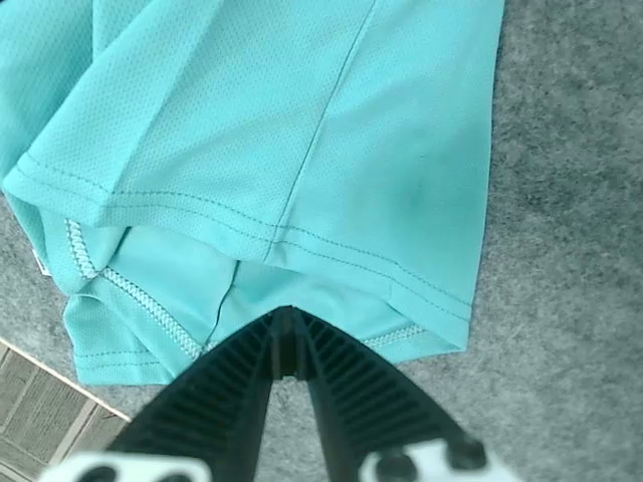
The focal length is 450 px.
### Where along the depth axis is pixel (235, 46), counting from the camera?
14 cm.

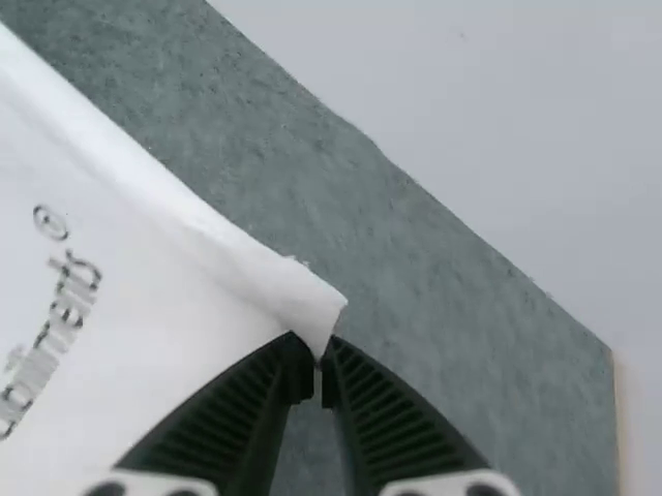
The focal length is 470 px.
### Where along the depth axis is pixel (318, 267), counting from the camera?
34 cm.

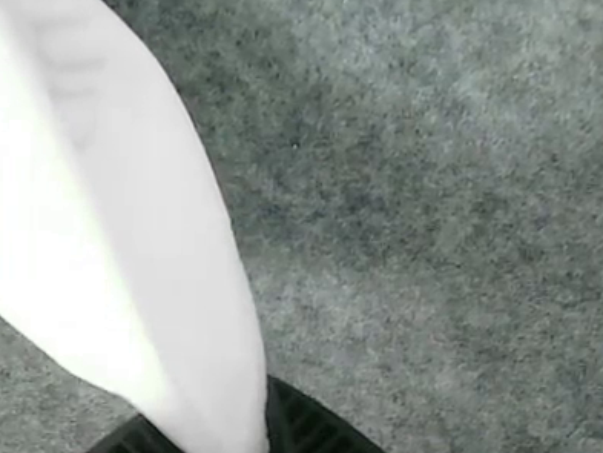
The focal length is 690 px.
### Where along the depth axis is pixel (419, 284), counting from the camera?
19 cm.

